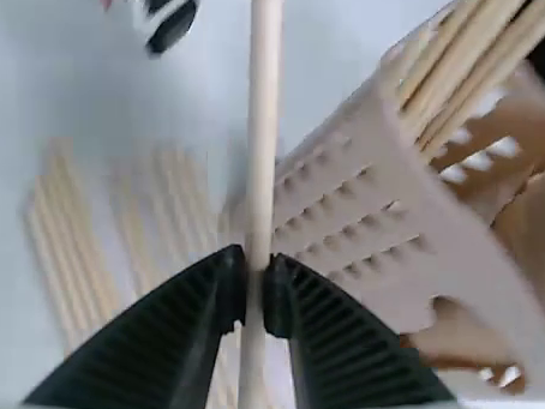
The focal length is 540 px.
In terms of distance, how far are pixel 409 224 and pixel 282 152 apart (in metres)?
0.162

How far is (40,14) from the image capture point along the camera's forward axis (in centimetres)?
30.9

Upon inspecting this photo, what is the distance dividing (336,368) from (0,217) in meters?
0.232

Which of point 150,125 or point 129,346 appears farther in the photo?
point 150,125

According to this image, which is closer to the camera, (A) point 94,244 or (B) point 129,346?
(B) point 129,346

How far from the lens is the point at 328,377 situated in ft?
0.300

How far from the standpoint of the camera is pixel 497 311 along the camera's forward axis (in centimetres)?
20.3

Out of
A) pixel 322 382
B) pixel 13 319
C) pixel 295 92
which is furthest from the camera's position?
pixel 295 92

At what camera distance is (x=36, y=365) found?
0.860ft

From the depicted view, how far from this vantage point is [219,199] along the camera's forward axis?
0.327m

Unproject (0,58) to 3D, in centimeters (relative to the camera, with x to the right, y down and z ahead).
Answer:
(-14.9, -8.0, 29.2)

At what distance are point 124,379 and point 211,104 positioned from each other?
0.271 m

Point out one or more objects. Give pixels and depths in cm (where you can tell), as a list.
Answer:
- basket (373, 212): 21.9 cm
- single chopstick (265, 67)

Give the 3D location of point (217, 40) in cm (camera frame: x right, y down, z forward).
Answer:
(-3.7, -11.1, 36.0)

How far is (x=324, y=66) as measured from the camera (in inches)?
15.54

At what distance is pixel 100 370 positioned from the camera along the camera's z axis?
3.54 inches

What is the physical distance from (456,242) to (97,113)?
0.691 ft

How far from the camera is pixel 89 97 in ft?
1.012
